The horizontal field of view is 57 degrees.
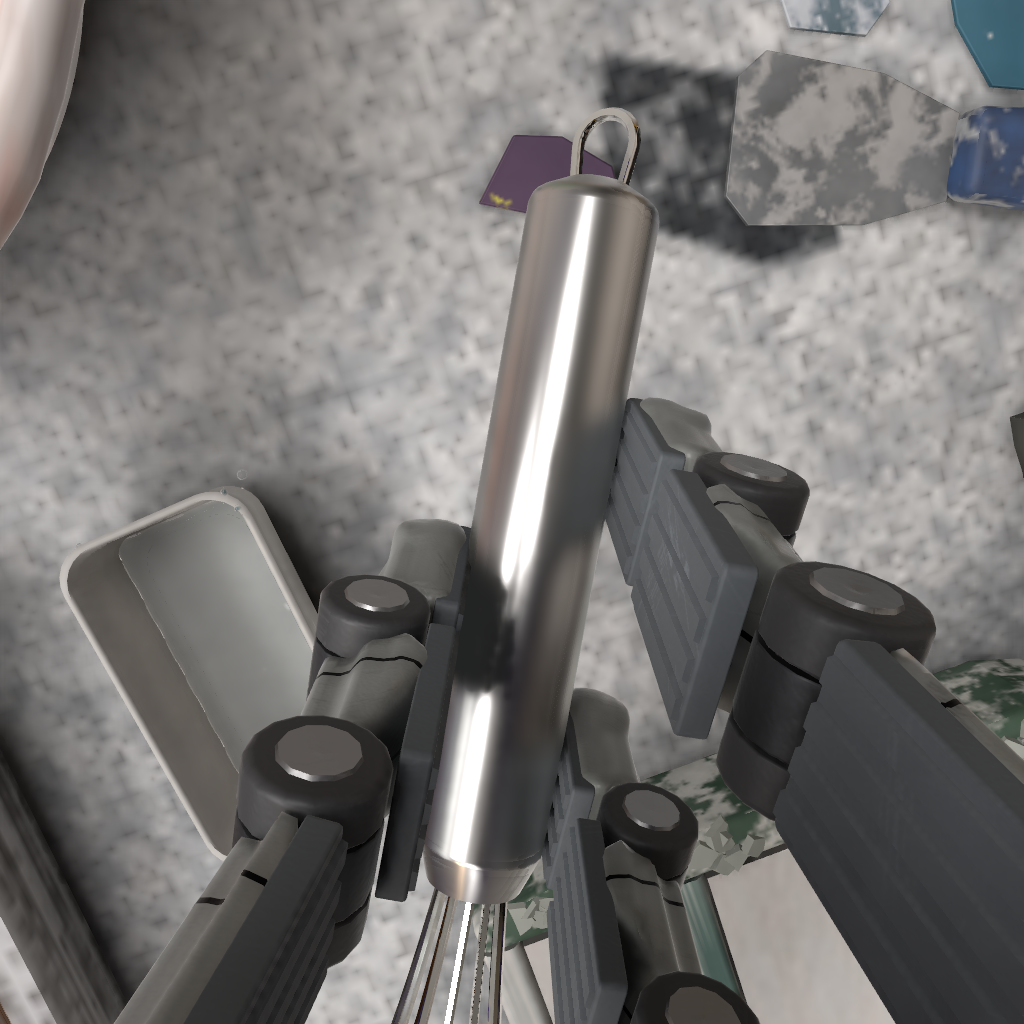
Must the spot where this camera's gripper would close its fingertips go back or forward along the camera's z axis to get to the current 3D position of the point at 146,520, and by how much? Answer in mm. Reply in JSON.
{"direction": "forward", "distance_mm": 103}

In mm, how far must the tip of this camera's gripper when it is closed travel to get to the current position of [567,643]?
7

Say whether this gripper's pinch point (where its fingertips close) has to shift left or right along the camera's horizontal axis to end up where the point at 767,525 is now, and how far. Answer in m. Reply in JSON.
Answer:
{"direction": "right", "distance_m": 0.027}

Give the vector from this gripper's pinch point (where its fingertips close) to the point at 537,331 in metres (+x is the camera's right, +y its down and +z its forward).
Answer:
(0.002, -0.048, -0.003)

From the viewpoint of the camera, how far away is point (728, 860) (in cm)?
28.8

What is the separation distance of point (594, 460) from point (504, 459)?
0.045 feet

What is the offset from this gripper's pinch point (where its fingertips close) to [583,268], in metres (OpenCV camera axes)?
(0.009, -0.057, -0.006)

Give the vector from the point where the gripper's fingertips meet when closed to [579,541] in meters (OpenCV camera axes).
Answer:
(0.009, -0.016, 0.000)

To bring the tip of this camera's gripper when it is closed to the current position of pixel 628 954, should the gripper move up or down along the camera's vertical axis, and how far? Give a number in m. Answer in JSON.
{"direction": "down", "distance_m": 0.035}

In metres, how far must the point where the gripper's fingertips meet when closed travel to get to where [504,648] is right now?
0.003

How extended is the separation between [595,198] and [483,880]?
0.346ft

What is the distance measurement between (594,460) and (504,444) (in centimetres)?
1.4

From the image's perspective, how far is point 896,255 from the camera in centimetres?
29.8

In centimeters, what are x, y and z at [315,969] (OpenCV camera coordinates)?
(-1.8, 4.2, 8.6)

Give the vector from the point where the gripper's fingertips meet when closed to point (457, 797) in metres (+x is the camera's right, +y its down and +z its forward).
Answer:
(-0.010, 0.024, 0.002)

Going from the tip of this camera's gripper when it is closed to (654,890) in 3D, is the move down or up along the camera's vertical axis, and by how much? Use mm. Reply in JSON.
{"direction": "down", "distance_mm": 30}

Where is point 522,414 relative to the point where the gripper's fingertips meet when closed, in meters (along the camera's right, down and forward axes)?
(0.000, -0.035, -0.002)

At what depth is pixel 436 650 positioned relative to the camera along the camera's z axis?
0.390 ft

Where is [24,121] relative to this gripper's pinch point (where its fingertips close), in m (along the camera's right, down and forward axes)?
(-0.081, -0.084, 0.008)

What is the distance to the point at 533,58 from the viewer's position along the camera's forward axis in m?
0.27
